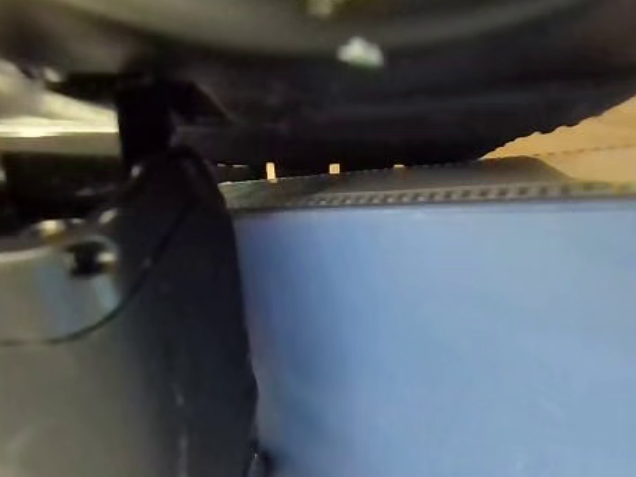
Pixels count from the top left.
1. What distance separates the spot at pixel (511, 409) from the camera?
0.061 m
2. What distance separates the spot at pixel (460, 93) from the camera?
0.054 m
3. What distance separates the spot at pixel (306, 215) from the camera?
0.065 m
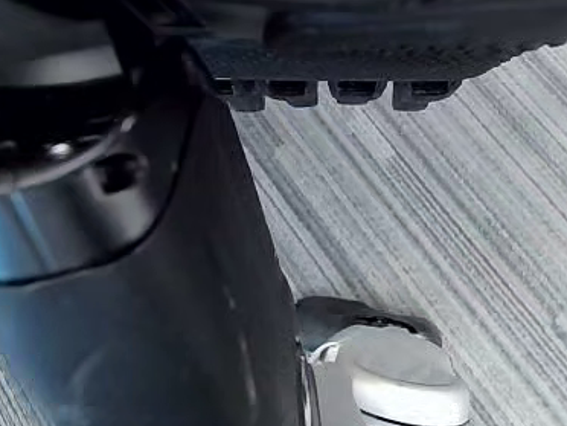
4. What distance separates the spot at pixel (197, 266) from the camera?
0.064 m
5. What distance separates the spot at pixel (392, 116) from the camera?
0.611 m
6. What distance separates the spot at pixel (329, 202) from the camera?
0.601 m
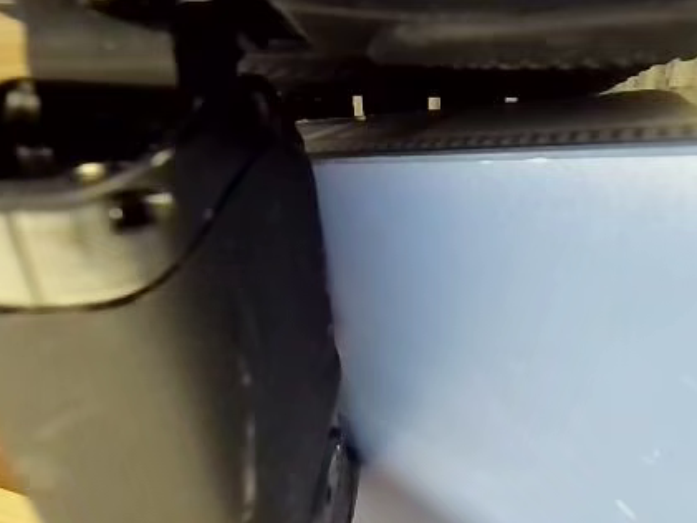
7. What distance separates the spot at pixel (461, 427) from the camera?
0.081 m
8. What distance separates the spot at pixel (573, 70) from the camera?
0.063 m
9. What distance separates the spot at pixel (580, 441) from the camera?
0.071 m
